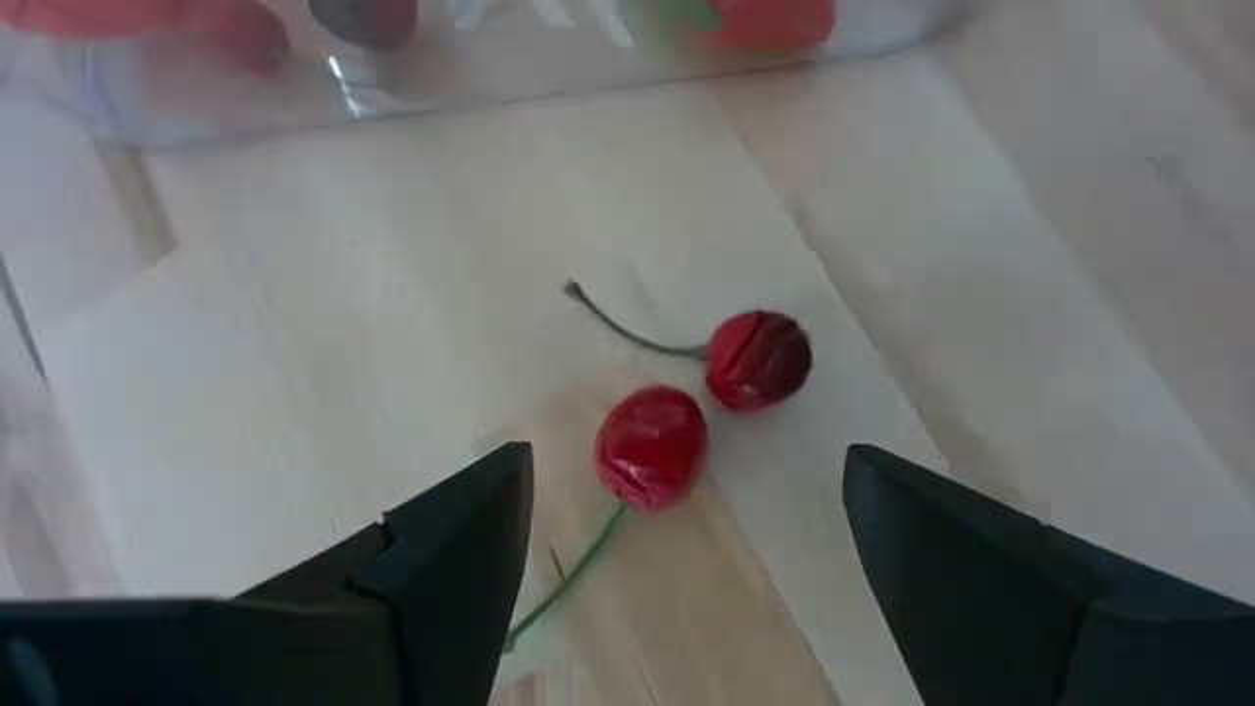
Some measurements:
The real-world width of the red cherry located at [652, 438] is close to 2 cm.
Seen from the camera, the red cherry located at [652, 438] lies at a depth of 12 cm.
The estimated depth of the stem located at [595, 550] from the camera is 14 cm.
